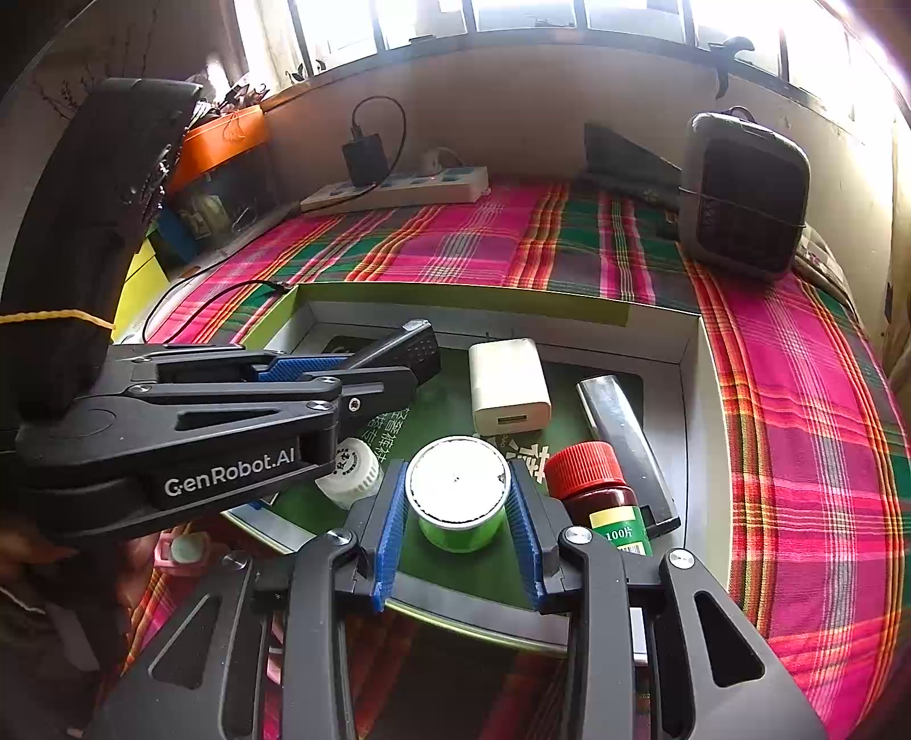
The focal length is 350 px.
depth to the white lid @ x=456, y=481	0.108 meters
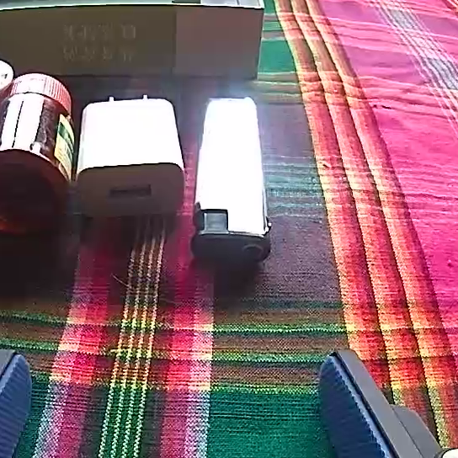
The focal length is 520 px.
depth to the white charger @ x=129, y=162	0.152 meters
